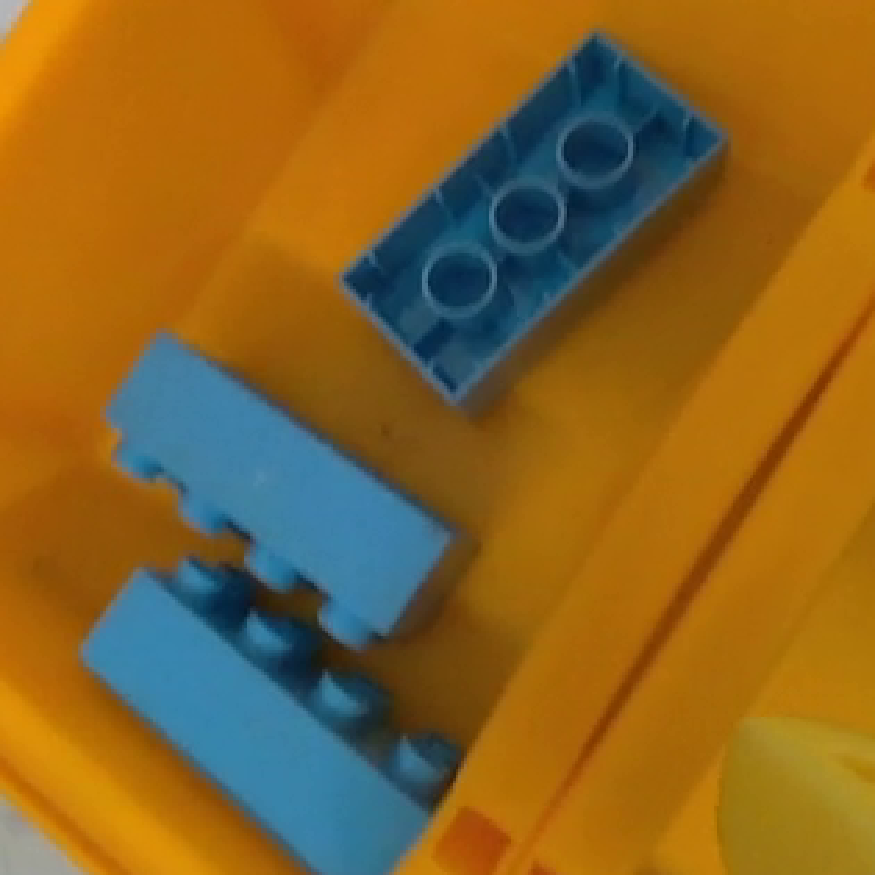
As a diptych made by cutting this image in two, which panel omits the blue brick at x=256, y=473, right or left?
=> right
If the blue lego at x=601, y=154 must end up exactly halfway across the photo, which way does it travel, right or left?
=> left
Does the left side of the frame lie nearer to the blue brick at x=256, y=473 than the right side does?
=> yes
If the camera pans right, will the blue lego at x=601, y=154 drift toward the middle of the frame?
=> yes
